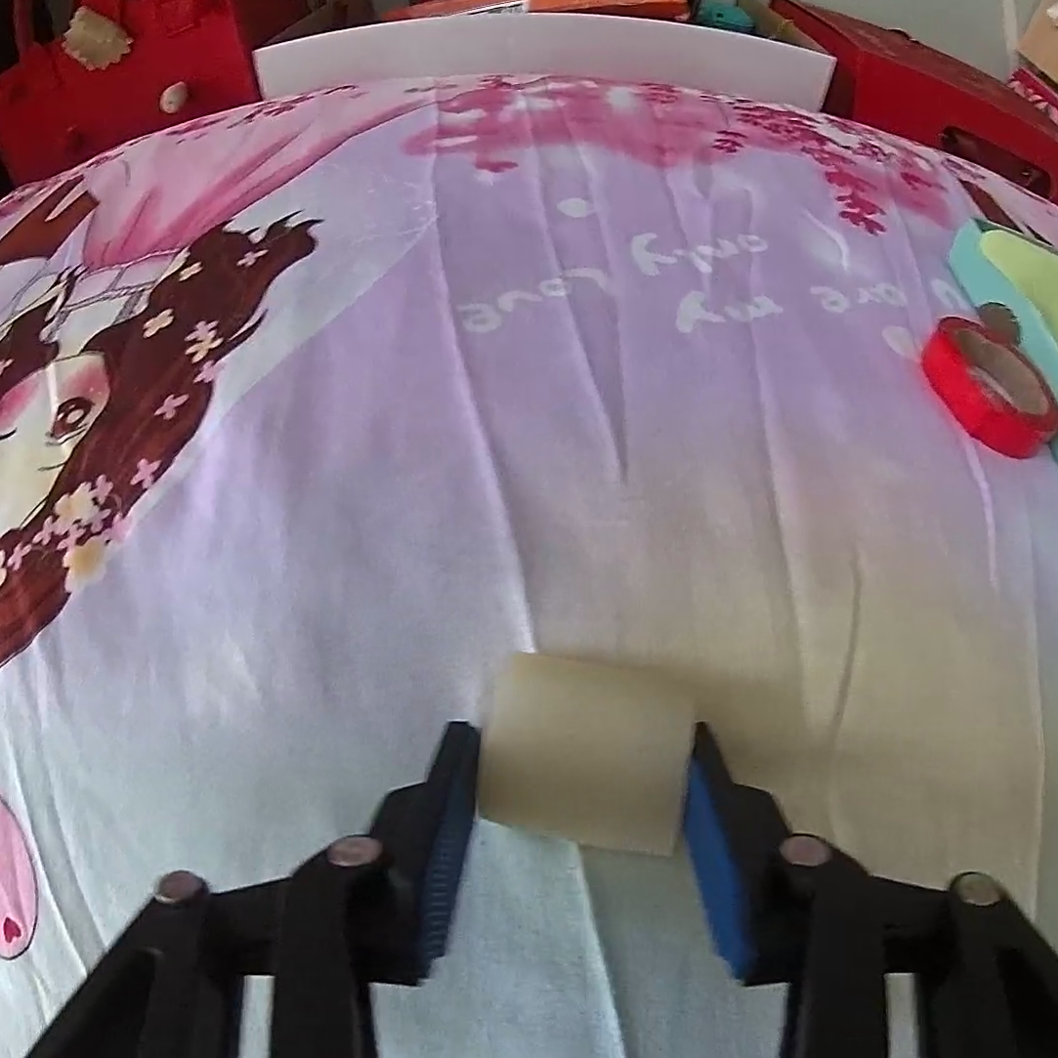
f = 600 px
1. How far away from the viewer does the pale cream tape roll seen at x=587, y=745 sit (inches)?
4 inches
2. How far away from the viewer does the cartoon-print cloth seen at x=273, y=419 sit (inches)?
6 inches
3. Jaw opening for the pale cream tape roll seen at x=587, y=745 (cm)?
4 centimetres
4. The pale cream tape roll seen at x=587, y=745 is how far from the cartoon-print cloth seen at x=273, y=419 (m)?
0.12 metres
